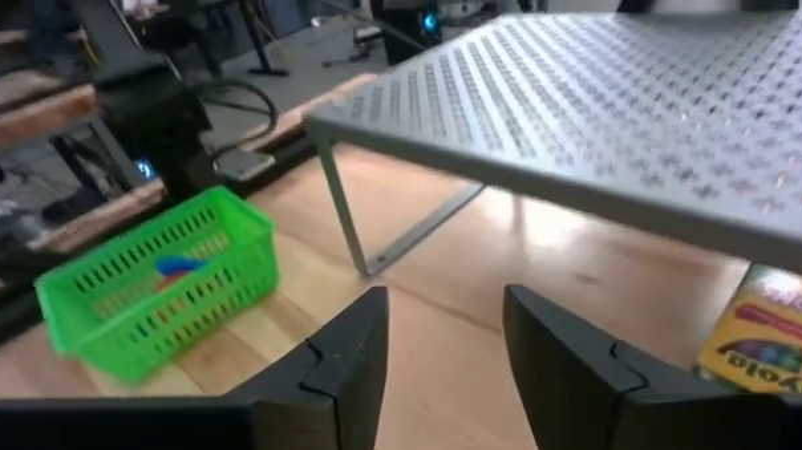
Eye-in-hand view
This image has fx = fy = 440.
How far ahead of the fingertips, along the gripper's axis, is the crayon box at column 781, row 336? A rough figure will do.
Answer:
81 mm
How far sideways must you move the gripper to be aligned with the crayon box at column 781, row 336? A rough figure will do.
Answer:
Right 166 mm
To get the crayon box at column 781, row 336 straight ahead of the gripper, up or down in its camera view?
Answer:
Down
